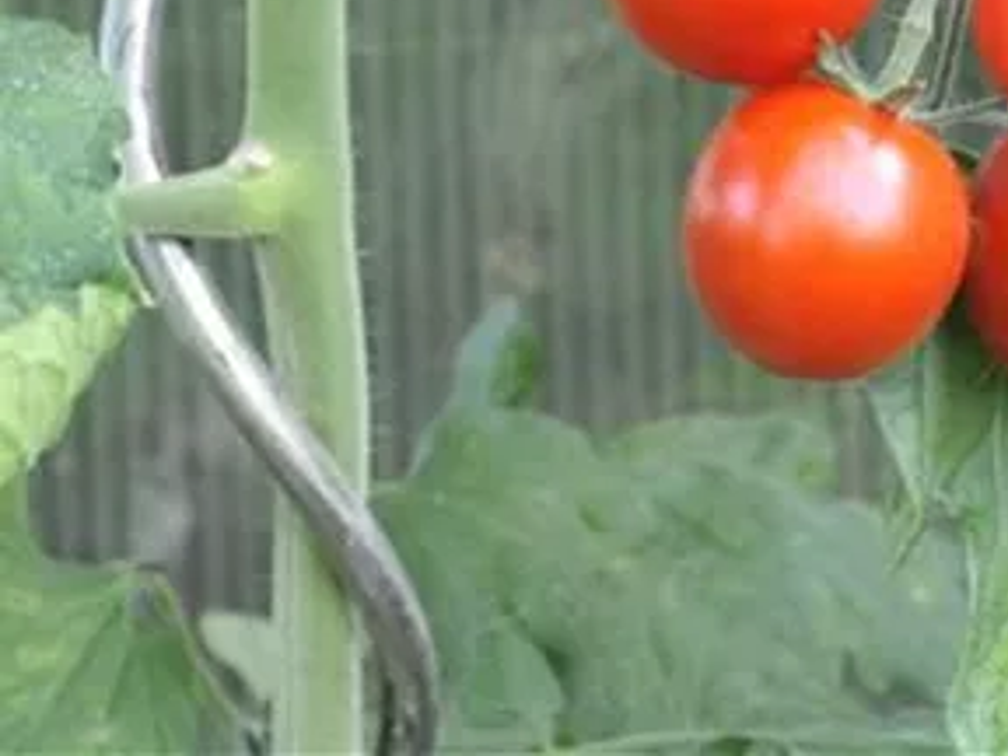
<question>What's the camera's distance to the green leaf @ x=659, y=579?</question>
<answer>1293 mm.</answer>
